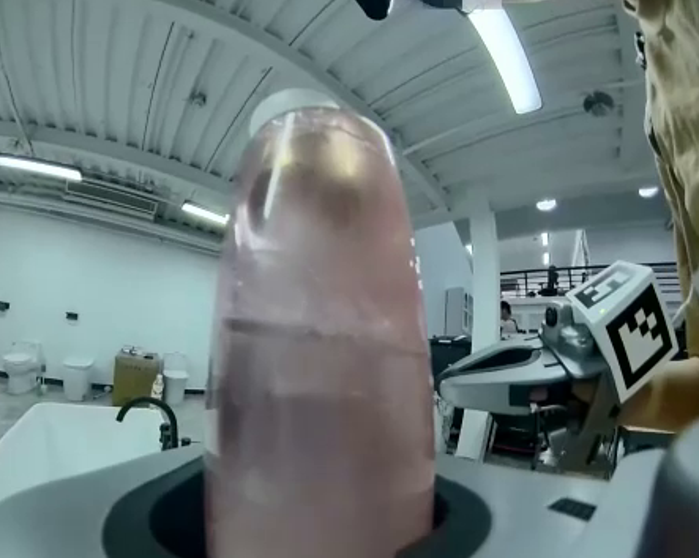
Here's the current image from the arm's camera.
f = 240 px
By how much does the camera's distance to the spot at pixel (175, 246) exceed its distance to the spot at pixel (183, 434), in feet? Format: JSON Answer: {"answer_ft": 5.0}
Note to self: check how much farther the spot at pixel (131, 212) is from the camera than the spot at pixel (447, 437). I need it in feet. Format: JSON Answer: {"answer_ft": 1.8}
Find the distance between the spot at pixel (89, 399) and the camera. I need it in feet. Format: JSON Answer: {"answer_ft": 5.0}
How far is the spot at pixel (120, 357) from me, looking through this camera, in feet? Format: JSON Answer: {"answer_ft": 6.1}
